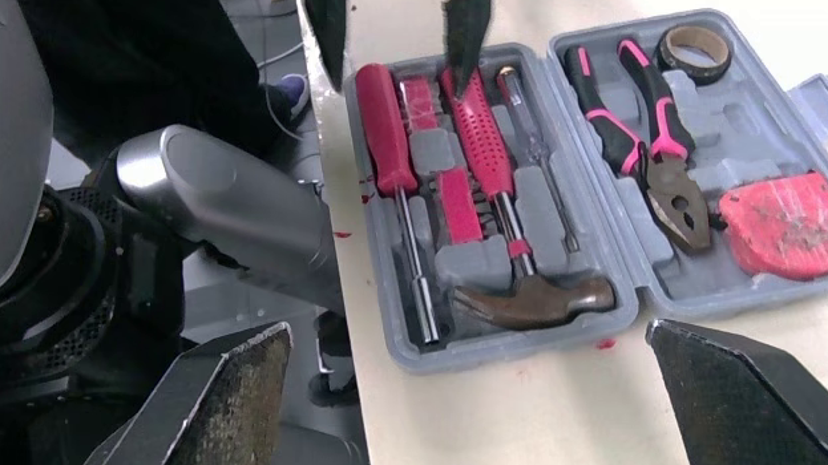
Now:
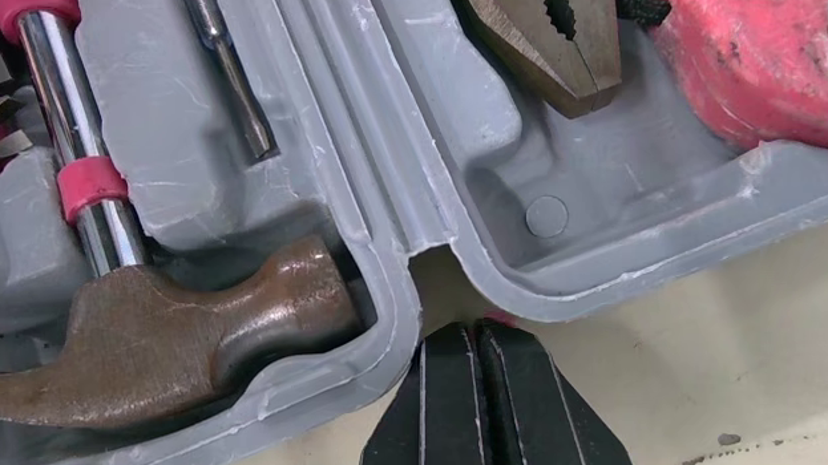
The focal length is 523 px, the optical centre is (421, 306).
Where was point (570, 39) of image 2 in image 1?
[692, 229]
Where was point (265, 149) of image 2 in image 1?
[576, 248]
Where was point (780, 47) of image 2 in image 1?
[764, 242]
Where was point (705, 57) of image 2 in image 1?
[740, 243]
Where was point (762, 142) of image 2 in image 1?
[760, 272]
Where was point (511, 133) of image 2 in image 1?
[669, 255]
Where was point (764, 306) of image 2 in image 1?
[762, 333]
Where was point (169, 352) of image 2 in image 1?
[549, 303]
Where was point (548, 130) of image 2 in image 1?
[679, 261]
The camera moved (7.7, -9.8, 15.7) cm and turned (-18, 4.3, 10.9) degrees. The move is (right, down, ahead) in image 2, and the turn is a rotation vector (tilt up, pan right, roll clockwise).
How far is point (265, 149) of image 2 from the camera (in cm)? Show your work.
Match in image 1: (576, 248)
Lens distortion: small
Without the rotation = (576, 248) rotated by (18, -4.3, -10.9) degrees = (516, 45)
Parallax in x = 516 - 265 = 251 px
Pixels from centre = 516 - 421 = 95 px
Depth = (focal length · move right - pixels from centre · move ahead) / parallax = (523 · 7.7 - 95 · 15.7) / 251 = (4027.1 - 1491.5) / 251 = 2535.6 / 251 = 10.1 cm
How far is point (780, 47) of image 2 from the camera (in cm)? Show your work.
Match in image 1: (764, 242)
Lens distortion: small
Without the rotation = (764, 242) rotated by (18, -4.3, -10.9) degrees = (710, 3)
Parallax in x = 710 - 780 = -70 px
Pixels from centre = 710 - 421 = 289 px
Depth = (focal length · move right - pixels from centre · move ahead) / parallax = (523 · 7.7 - 289 · 15.7) / (-70) = (4027.1 - 4537.3) / (-70) = -510.2 / (-70) = 7.3 cm
